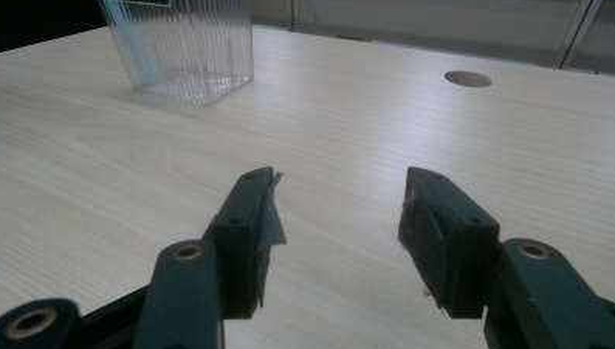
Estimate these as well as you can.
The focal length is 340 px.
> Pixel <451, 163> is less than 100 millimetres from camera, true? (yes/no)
no
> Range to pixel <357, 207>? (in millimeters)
204 millimetres
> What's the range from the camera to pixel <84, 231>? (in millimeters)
186 millimetres
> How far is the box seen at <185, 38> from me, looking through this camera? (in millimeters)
272 millimetres
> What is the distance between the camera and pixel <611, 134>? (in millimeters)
274 millimetres
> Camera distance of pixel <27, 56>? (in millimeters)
413 millimetres
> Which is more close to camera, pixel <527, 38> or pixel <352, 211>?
pixel <352, 211>
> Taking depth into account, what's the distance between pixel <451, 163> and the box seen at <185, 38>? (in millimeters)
230 millimetres
